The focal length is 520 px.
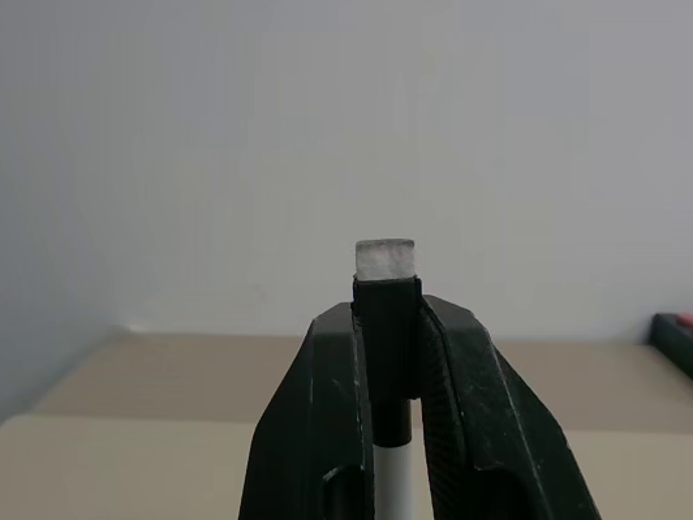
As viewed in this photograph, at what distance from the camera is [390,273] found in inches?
3.84

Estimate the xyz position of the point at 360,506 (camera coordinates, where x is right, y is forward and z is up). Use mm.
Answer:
(2, 60, -29)

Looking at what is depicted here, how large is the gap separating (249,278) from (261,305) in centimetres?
3.6

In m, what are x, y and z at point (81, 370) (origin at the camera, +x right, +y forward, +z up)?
(-0.263, 0.502, -0.111)

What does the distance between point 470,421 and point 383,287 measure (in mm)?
37

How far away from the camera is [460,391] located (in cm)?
6.8

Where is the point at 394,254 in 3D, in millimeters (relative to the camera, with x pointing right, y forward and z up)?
(9, 99, 1)

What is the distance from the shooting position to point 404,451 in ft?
0.345

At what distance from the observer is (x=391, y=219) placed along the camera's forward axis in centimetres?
58.6

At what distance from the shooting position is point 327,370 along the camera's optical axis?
7.2 centimetres

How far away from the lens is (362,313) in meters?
0.097

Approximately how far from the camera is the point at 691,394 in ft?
1.669

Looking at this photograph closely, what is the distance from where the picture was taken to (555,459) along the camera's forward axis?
0.199 feet

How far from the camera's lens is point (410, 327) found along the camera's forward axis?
0.317ft
